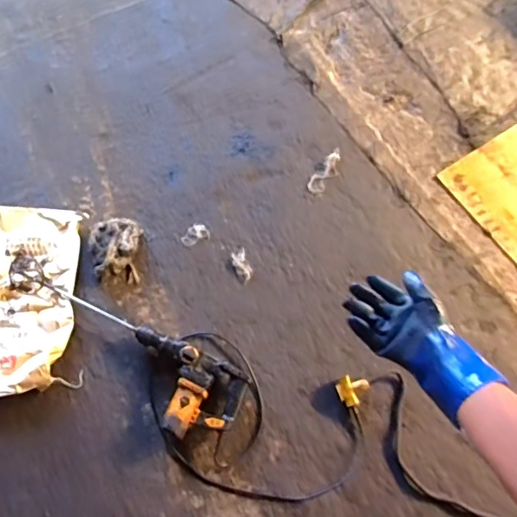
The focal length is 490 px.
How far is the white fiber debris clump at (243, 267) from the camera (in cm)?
160.6
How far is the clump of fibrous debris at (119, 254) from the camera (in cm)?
160.5
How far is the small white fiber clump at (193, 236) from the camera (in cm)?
165.4
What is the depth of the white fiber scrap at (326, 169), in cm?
174.5
